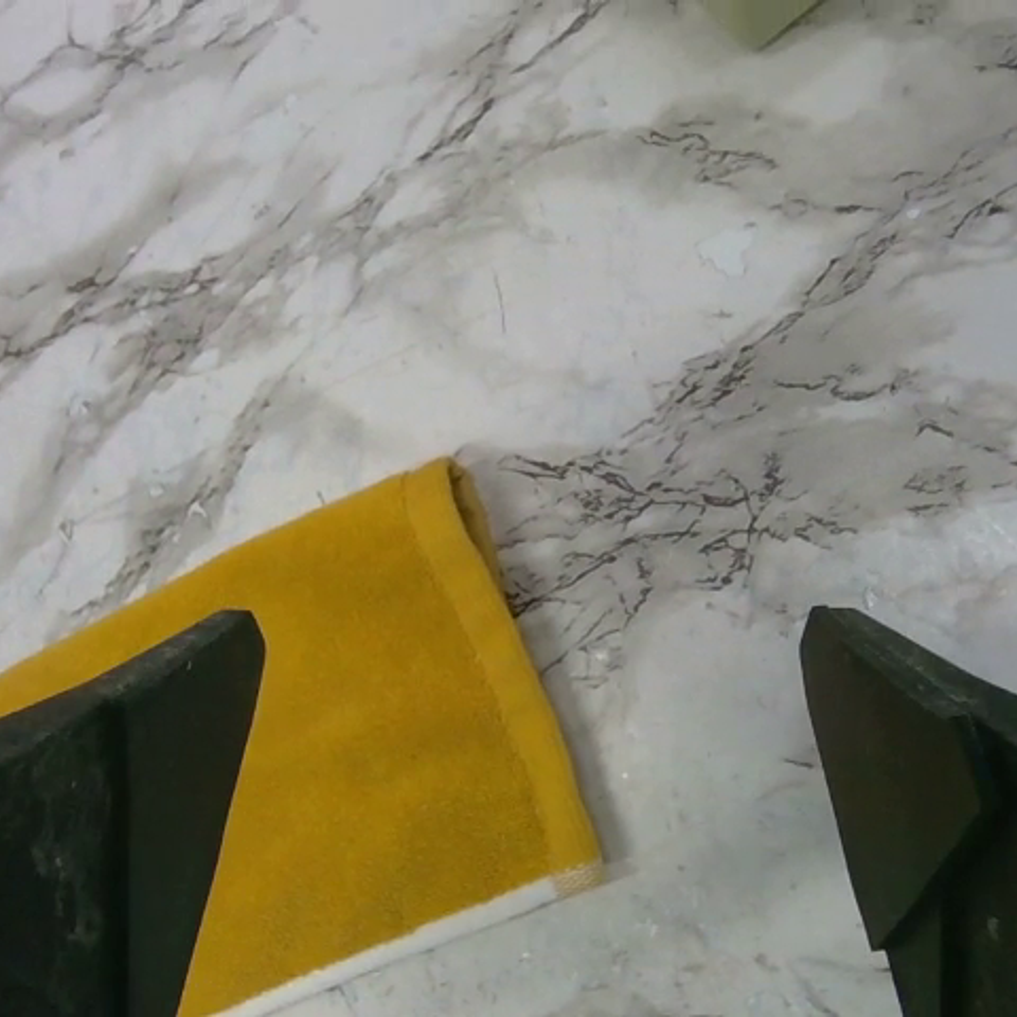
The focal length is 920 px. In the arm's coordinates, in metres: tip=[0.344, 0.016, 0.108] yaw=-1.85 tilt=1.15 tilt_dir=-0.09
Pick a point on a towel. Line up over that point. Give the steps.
Towel: pixel (407, 831)
Going straight down, the gripper lands at: (687, 666)
Error right in the picture ≈ -0.077 m
Error up in the picture ≈ -0.042 m
Picture right, in the arm's axes = (cos(yaw), sin(yaw)) = (cos(-1.85), sin(-1.85)) = (-0.276, -0.961)
Picture up, in the arm's axes = (-sin(yaw), cos(yaw)) = (0.961, -0.276)
Move = error right * picture right + error up * picture up = -0.077 * (-0.276, -0.961) + (-0.042) * (0.961, -0.276) = (-0.019, 0.086) m
Goal = tip + move = (0.344, 0.016) + (-0.019, 0.086) = (0.325, 0.102) m
Distance to move = sqrt((-0.019)^2 + 0.086^2) = 0.088 m
Already lined up (within 0.02 m)? 0.088 >= 0.02, so no
